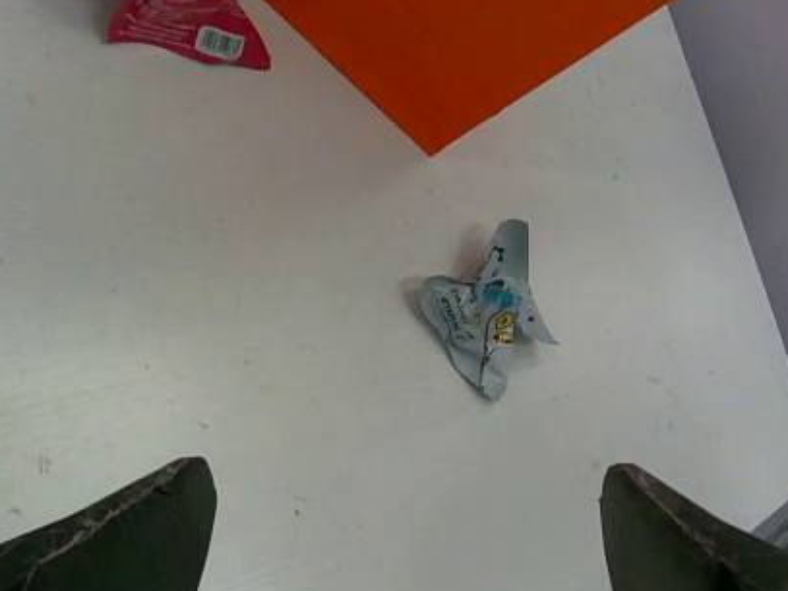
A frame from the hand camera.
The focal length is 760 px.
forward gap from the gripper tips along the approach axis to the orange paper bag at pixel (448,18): 0.301 m
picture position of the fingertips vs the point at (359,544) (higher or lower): higher
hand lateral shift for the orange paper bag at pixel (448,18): 0.012 m right
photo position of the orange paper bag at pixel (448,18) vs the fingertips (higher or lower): higher
